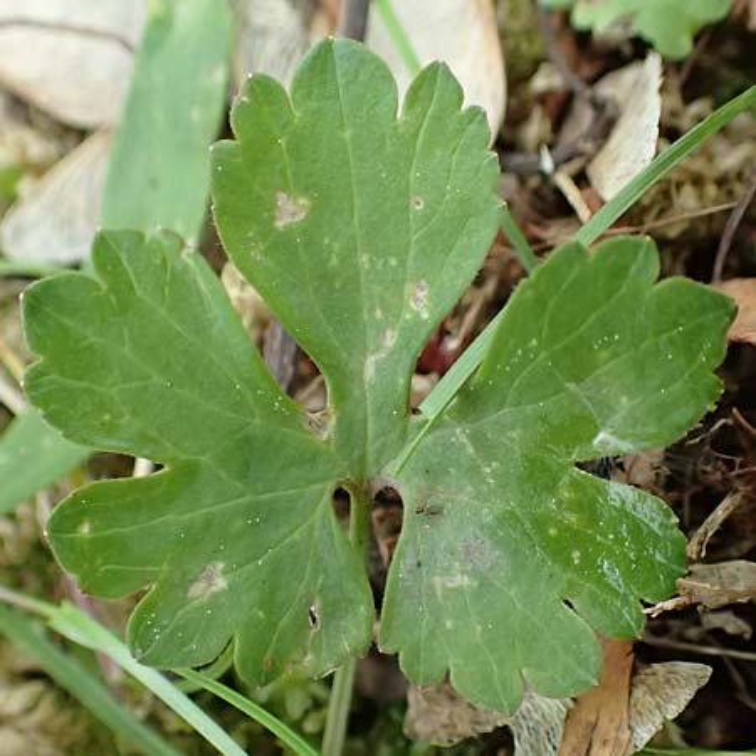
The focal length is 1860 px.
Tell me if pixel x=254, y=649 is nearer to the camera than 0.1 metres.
No.
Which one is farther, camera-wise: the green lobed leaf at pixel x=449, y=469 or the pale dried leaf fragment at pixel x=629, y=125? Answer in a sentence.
Of the two, the green lobed leaf at pixel x=449, y=469 and the pale dried leaf fragment at pixel x=629, y=125, the farther is the pale dried leaf fragment.
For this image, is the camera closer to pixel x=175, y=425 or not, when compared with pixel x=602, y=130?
Yes.
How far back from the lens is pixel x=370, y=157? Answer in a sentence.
Seen from the camera, pixel x=370, y=157 lies at a depth of 0.139 metres.
